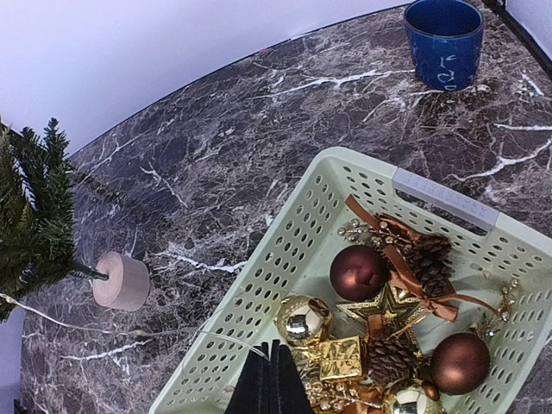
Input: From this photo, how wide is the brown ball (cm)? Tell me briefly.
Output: To fit around the brown ball, the fingers should spread 4.6 centimetres.
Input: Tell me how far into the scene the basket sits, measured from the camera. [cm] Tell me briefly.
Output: Along the camera's viewing axis, the basket is 17.0 centimetres out.
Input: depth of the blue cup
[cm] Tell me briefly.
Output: Seen from the camera, the blue cup lies at a depth of 21.8 centimetres.
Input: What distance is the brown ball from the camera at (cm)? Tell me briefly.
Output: In this image, the depth of the brown ball is roughly 21.8 centimetres.
